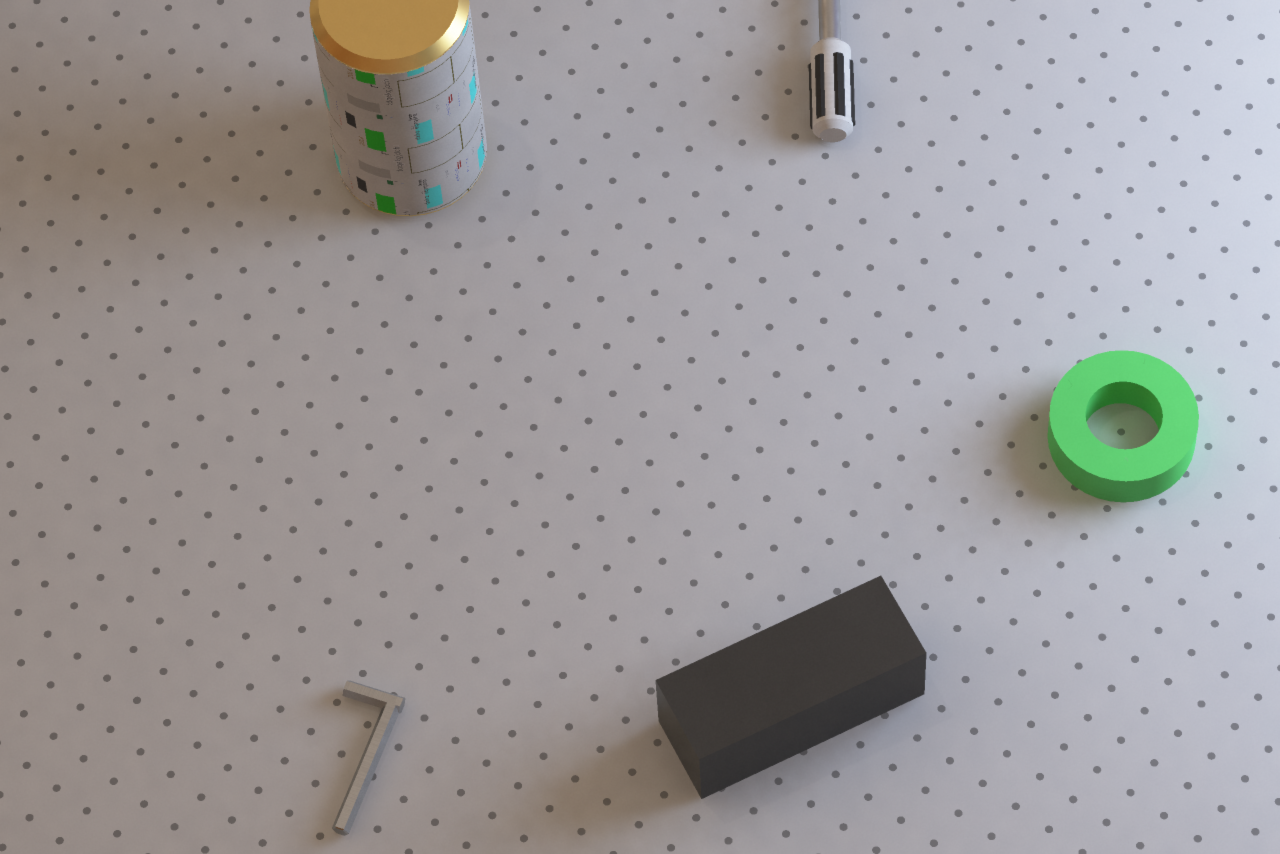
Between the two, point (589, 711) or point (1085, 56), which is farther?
point (1085, 56)

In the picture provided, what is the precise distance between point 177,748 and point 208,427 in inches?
5.84

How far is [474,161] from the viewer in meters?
1.944

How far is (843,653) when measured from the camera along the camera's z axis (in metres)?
1.807

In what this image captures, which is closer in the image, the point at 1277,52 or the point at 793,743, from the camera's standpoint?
the point at 793,743

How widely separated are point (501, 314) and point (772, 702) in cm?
23.5

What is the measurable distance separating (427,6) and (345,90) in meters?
0.050

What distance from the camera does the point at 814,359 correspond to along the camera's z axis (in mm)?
1916

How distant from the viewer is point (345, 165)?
1.939 metres

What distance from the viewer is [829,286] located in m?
1.932

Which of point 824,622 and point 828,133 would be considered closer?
point 824,622

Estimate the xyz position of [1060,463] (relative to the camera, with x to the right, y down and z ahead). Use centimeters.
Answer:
(17.5, 1.5, 188.0)

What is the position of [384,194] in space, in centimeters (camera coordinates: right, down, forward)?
(-10.9, -10.0, 193.8)

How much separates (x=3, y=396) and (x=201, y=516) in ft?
0.345

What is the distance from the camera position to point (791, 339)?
6.302ft

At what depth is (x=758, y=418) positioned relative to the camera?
190.3cm

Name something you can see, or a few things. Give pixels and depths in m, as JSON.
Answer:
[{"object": "block", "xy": [791, 686], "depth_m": 1.801}]

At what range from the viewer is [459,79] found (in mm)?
1882
